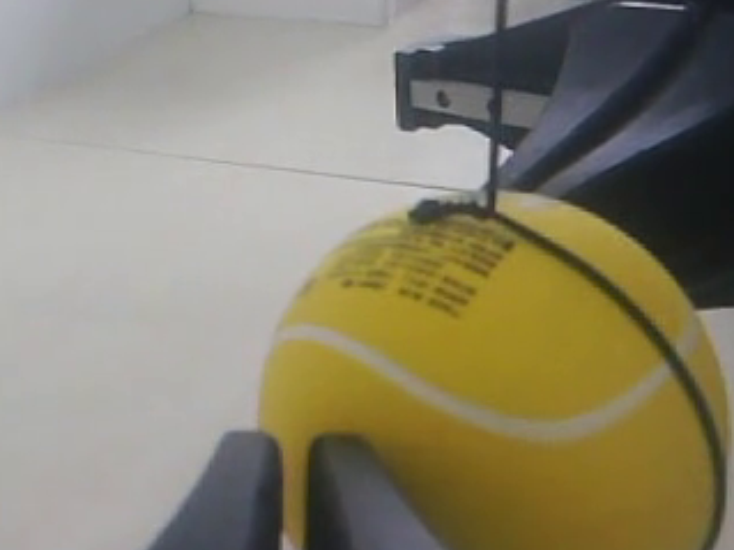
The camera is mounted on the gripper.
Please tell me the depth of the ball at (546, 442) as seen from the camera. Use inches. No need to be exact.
roughly 5 inches
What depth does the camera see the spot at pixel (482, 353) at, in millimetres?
roughly 133 millimetres
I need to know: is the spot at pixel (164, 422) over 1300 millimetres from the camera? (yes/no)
no
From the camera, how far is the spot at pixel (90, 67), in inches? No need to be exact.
roughly 41 inches
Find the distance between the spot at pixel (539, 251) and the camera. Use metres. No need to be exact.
roughly 0.14 metres
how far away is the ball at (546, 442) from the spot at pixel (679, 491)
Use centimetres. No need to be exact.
roughly 2 centimetres
